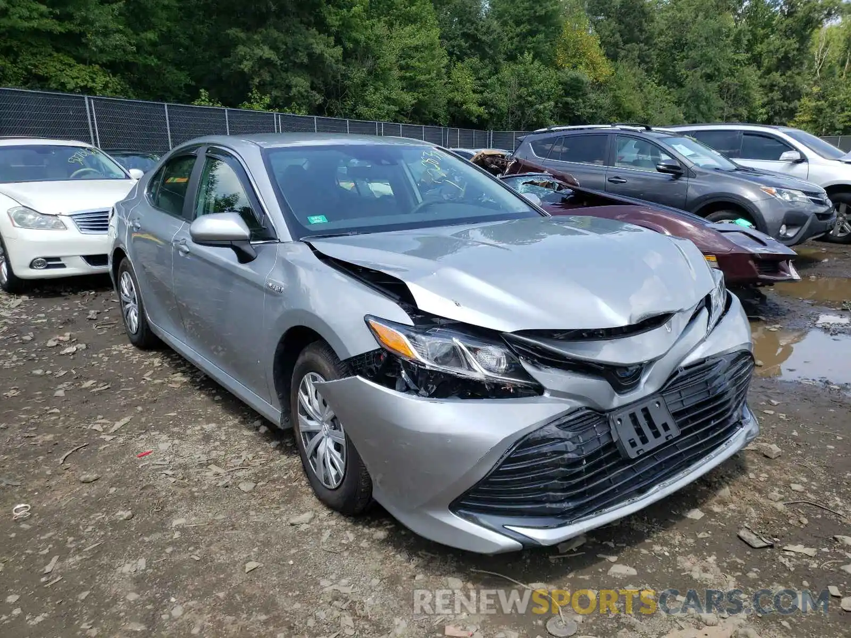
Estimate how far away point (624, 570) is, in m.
2.408
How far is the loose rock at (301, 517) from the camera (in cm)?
282.8
